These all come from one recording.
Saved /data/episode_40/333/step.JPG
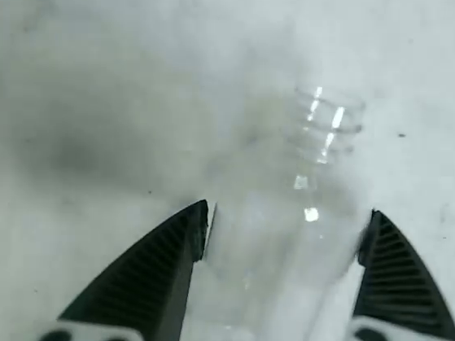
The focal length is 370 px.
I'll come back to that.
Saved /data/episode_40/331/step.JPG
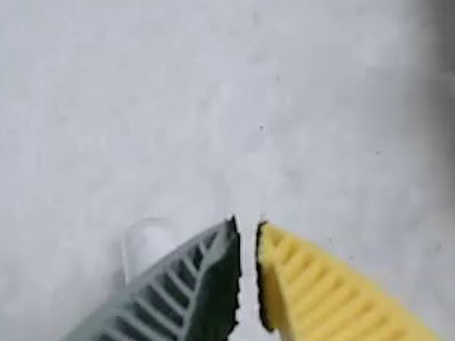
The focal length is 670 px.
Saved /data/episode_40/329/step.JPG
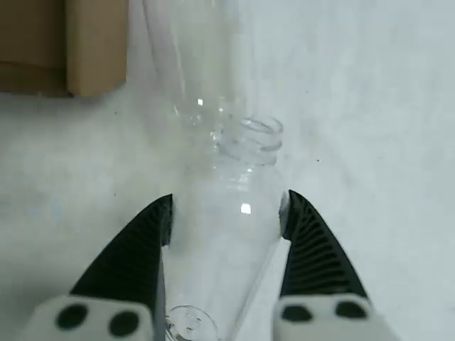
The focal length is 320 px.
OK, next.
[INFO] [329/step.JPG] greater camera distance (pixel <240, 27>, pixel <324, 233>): Pixel <240, 27>.
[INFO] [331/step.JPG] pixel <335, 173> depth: 21 cm.
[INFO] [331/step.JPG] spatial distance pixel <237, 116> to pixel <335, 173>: 4 cm.
